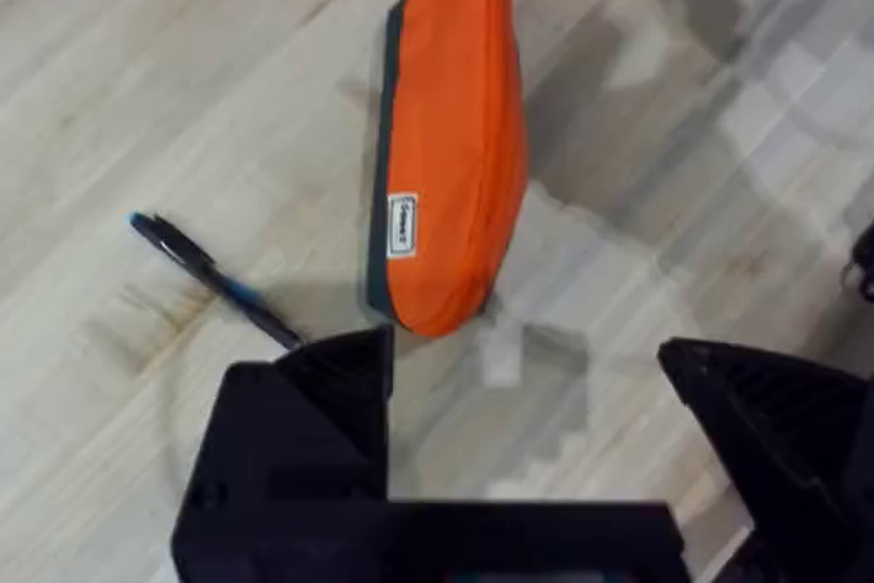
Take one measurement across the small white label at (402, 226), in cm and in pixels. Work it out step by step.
Actual size ≈ 3.6 cm
Edge pixels: (402, 194), (402, 257)
Apparent size = 257 - 194 = 63 px
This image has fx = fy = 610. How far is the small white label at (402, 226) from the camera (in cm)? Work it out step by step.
Distance = focal length * actual size / apparent size = 610 * 3.6 / 63 = 34.9 cm
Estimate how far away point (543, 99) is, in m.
0.404
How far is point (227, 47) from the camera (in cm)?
38.7
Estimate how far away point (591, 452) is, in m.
0.395
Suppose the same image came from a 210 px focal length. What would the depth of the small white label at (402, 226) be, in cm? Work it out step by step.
Distance = focal length * actual size / apparent size = 210 * 3.6 / 63 = 12.0 cm
